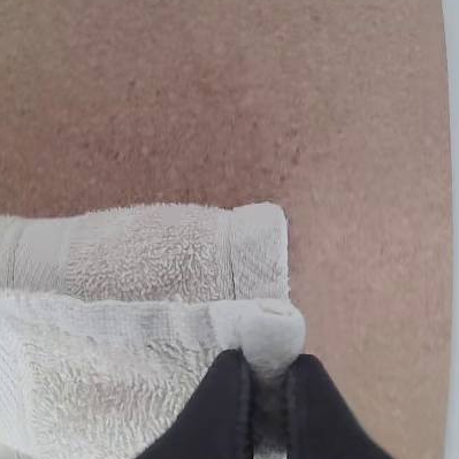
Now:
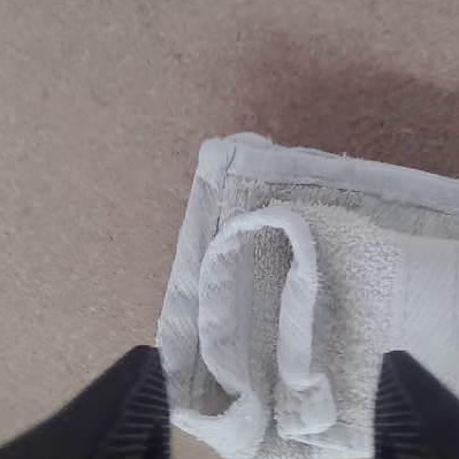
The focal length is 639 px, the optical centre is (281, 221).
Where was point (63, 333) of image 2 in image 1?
out of view
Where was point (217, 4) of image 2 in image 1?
out of view
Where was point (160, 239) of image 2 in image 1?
out of view
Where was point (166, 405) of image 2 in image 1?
on the gripper
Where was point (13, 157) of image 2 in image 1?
out of view
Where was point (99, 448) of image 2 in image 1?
on the gripper
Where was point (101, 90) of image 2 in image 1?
out of view
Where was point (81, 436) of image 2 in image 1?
on the gripper
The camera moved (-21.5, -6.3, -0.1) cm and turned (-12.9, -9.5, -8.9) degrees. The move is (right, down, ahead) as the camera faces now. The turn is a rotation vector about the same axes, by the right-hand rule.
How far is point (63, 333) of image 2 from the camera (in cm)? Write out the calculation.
Same point in image 1: out of view, so can't triangulate
Estimated depth ≈ 25.0 cm
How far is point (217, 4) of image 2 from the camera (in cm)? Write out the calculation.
Same point in image 1: out of view, so can't triangulate
Estimated depth ≈ 22.4 cm
